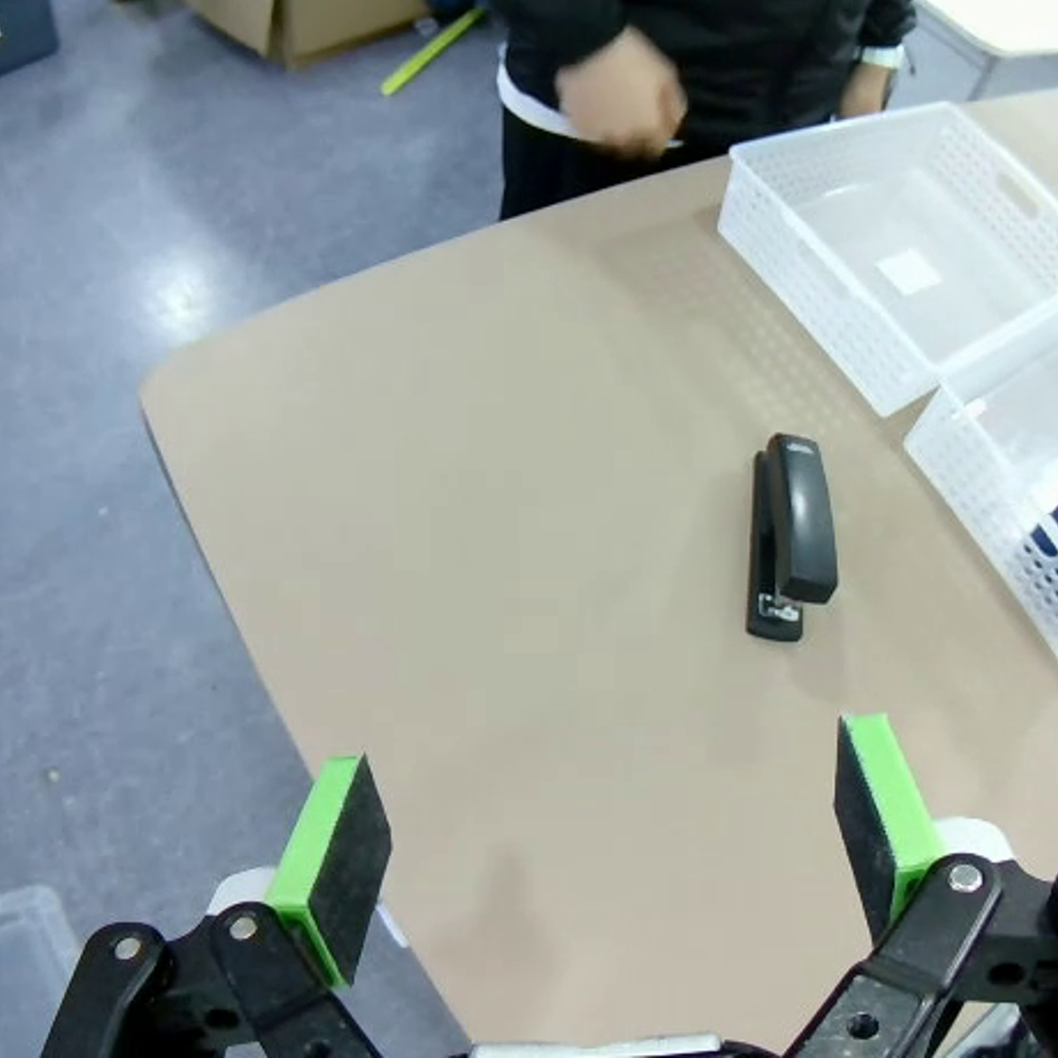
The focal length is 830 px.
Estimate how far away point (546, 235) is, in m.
0.57
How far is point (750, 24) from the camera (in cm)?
61.4
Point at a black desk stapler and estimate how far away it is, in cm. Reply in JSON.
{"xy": [794, 539], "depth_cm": 42.4}
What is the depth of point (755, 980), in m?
0.37
